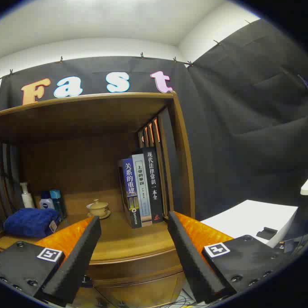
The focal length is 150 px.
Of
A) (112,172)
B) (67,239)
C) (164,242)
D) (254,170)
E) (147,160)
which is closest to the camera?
(67,239)

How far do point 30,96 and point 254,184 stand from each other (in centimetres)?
182.3

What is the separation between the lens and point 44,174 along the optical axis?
0.522m

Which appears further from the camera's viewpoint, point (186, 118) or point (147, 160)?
point (186, 118)

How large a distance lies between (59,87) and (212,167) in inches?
57.18

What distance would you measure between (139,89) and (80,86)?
1.539 ft

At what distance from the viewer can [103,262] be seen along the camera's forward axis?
234mm

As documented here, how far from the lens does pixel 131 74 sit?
1.103 metres

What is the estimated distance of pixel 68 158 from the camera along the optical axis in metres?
0.574

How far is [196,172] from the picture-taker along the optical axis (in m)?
1.198

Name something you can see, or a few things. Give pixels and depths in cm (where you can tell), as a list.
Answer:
- wooden cabinet [182,169]
- drawer [132,270]
- teacup [98,209]: 48.2 cm
- blue towel [31,222]: 30.0 cm

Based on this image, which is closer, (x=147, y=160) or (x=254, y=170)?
(x=147, y=160)

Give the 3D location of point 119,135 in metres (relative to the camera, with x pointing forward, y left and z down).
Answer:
(0.668, 0.159, -0.102)

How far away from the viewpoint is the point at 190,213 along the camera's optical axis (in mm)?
325

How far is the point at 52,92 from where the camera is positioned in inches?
31.59

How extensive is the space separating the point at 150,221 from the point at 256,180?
928 mm

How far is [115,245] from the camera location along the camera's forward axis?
310 mm

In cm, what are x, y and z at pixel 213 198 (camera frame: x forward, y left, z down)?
(119.9, -54.2, 44.2)
